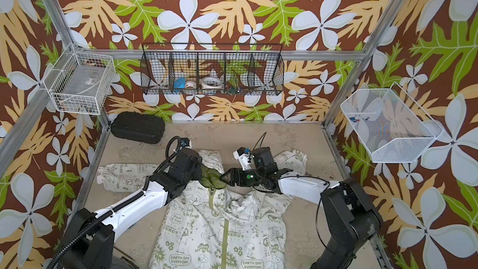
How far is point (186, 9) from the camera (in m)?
0.83
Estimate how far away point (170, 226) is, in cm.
86.8
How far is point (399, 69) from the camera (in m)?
0.80
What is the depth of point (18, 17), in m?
0.68
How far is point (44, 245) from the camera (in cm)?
78.9
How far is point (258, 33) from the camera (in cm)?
90.1
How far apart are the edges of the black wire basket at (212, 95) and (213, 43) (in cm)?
21.4
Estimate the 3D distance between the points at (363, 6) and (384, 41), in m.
0.16
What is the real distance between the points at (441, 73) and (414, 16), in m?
0.24
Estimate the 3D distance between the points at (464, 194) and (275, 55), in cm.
70.9
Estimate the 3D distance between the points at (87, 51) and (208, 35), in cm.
49.6
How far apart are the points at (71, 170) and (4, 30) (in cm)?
53.9
